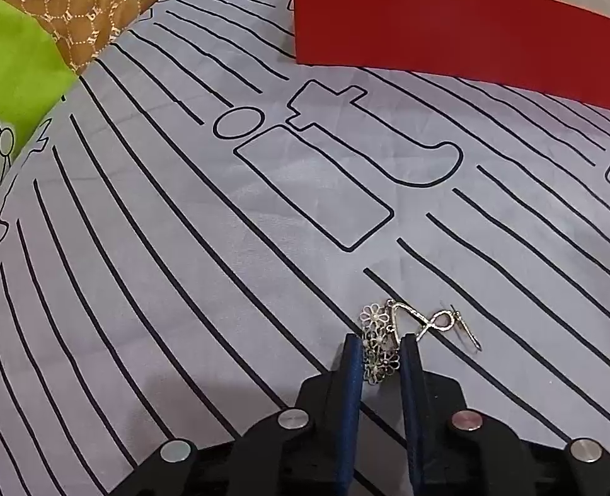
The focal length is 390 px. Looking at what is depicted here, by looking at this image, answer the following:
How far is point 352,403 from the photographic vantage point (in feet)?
0.276

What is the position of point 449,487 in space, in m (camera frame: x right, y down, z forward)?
(0.025, 0.045, 0.059)

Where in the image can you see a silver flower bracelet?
[379, 346]

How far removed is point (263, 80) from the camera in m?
0.207

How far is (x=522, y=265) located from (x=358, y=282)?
0.220ft

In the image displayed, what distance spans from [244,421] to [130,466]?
0.048 meters

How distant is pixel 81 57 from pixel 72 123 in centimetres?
16.4

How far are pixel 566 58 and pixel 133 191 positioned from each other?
24.4 centimetres

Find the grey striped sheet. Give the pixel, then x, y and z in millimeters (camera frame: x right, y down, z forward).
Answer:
(189, 276), at (-45, 11, 147)

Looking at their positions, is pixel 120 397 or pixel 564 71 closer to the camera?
pixel 120 397

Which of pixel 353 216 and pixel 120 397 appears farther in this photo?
pixel 353 216

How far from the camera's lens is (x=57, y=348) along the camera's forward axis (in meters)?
0.135

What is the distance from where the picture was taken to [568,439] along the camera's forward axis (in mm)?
101

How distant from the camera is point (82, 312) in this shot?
142 millimetres

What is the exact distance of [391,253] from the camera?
145 mm

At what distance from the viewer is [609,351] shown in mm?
114

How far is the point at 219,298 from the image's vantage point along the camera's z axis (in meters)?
0.142

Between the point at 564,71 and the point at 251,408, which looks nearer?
the point at 251,408

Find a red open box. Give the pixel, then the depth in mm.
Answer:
(467, 23), 168 mm

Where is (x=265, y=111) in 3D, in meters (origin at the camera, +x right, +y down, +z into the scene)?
(-0.022, -0.070, 0.192)
